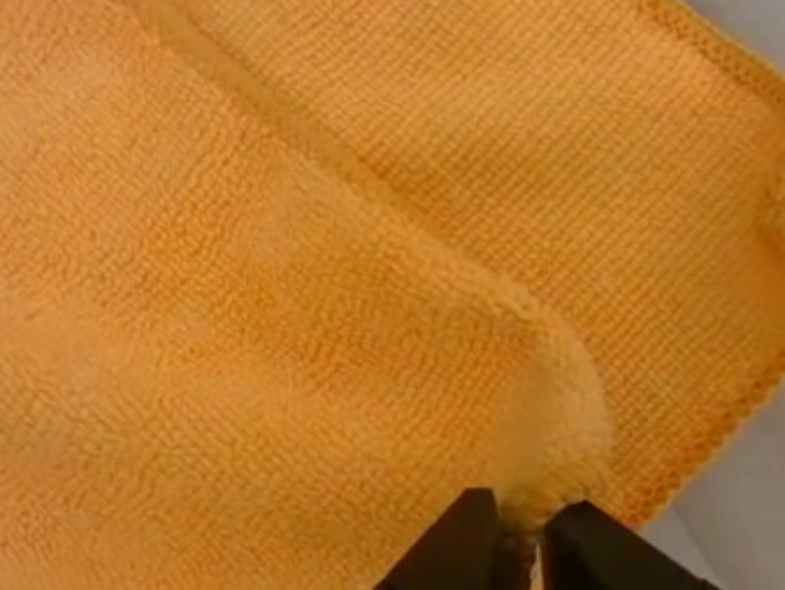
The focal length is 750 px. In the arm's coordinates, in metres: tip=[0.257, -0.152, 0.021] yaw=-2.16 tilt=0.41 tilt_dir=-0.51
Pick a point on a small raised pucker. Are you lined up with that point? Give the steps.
Small raised pucker: pixel (549, 440)
Spot straight below the gripper: (531, 514)
Gap right in the image ≈ 0.003 m
Gap up in the image ≈ 0.010 m
Image right, in the arm's axes = (cos(yaw), sin(yaw)) = (cos(-2.16), sin(-2.16)) = (-0.556, -0.831)
Image up, in the arm's axes = (-sin(yaw), cos(yaw)) = (0.831, -0.556)
Move = gap right × image right + gap up × image up = 0.003 × (-0.556, -0.831) + 0.010 × (0.831, -0.556) = (0.007, -0.008) m
Goal = tip + move = (0.257, -0.152) + (0.007, -0.008) = (0.264, -0.160) m
Length of the move = √(0.007² + (-0.008)²) = 0.011 m
Lined up (within 0.02 m)? 0.011 < 0.02, so yes
